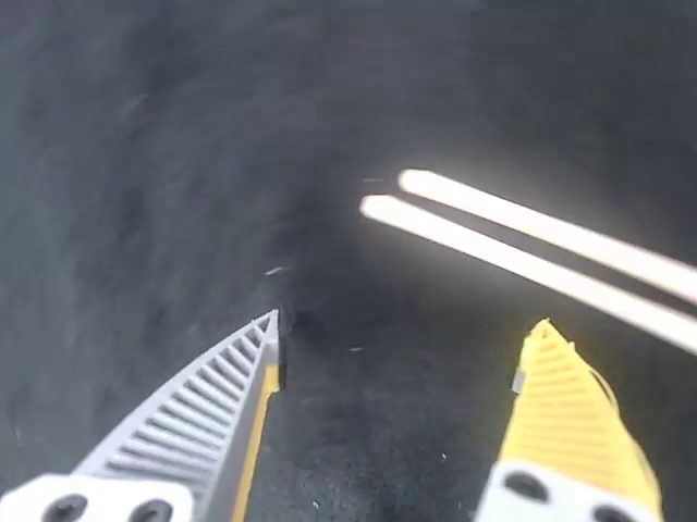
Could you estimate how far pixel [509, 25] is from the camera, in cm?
Estimated at 11.5 cm.
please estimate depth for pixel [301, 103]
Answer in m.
It's 0.120 m away.
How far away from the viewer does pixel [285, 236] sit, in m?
Pixel [285, 236] sits about 0.128 m away.
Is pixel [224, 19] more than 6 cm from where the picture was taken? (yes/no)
yes
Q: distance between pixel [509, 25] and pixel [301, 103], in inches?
I get 2.0 in.
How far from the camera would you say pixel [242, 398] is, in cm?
I'd say 9.6 cm.
